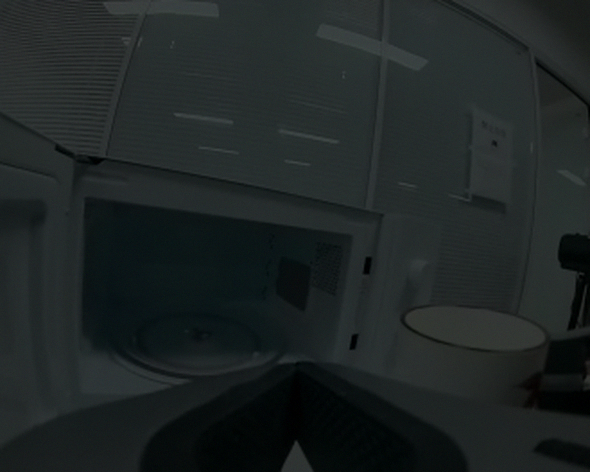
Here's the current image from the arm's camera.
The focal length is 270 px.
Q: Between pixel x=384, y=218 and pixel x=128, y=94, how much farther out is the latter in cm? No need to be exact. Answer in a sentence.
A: I'd say 57cm.
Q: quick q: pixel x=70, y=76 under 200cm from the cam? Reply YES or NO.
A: YES
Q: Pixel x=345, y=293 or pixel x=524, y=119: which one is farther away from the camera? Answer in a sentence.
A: Pixel x=524, y=119 lies farther out.
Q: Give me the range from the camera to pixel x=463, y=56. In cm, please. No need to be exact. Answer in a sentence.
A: It's about 115cm away.
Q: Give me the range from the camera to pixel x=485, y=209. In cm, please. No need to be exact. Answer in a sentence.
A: Pixel x=485, y=209 sits about 121cm away.
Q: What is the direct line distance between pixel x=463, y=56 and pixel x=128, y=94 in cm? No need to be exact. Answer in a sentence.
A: It comes to 163cm.
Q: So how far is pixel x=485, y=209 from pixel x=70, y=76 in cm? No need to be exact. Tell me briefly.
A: Somewhere around 204cm.
